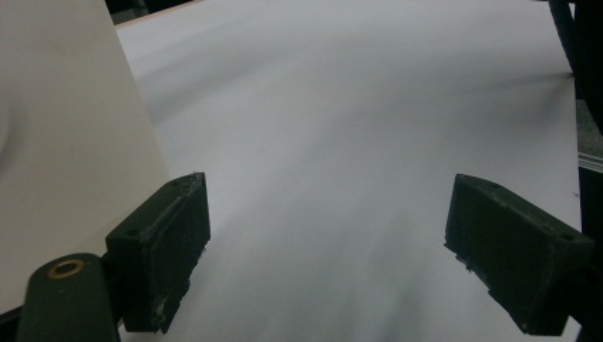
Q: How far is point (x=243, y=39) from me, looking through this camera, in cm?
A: Roughly 36.4 cm from the viewpoint.
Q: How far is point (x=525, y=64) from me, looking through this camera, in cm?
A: Roughly 29.5 cm from the viewpoint.
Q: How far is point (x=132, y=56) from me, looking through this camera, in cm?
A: Roughly 33.5 cm from the viewpoint.
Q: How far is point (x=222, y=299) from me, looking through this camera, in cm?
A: Roughly 13.1 cm from the viewpoint.
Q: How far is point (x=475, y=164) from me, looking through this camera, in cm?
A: Roughly 19.2 cm from the viewpoint.
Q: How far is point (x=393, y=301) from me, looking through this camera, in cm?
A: Roughly 12.9 cm from the viewpoint.
